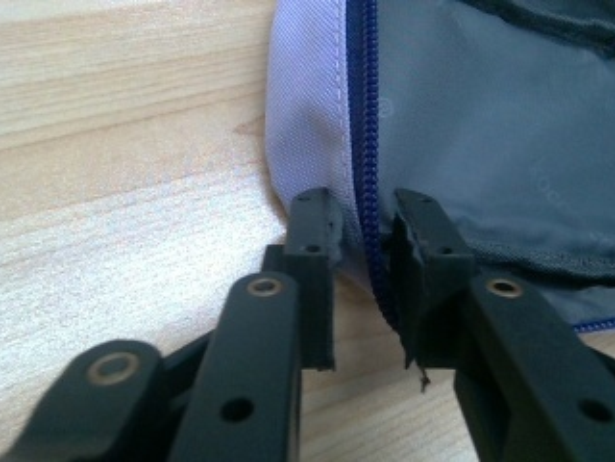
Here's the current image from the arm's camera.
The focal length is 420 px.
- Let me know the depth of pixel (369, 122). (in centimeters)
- About 8.7 centimeters
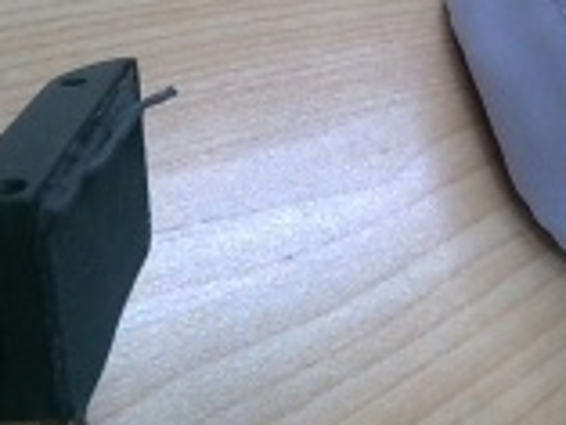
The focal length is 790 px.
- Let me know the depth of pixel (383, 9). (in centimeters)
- About 21.0 centimeters
